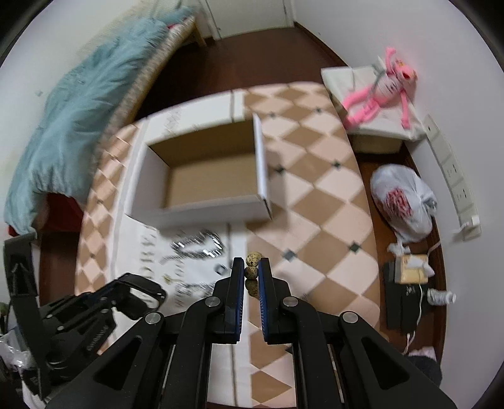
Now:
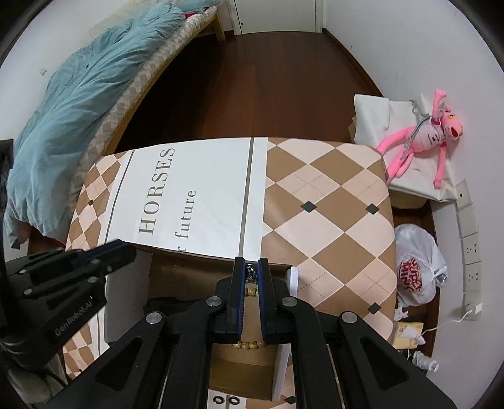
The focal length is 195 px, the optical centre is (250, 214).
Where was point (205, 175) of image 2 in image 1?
[203, 115]
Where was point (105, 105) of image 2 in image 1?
[116, 99]
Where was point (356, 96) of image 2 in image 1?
[322, 69]
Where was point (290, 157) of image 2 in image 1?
[258, 95]
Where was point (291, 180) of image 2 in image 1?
[259, 105]
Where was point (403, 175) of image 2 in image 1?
[371, 121]
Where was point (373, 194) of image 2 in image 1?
[317, 104]
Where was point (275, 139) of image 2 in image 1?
[247, 89]
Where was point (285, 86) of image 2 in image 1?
[264, 76]
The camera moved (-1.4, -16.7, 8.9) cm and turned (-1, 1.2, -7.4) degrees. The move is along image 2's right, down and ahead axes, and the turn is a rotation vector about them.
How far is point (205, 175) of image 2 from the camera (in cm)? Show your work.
In image 1: (203, 115)
Lens distortion: too large to triangulate
Depth by eye ≈ 25.9 cm
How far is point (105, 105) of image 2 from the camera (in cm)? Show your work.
In image 1: (116, 99)
Lens distortion: too large to triangulate
Depth by eye ≈ 37.1 cm
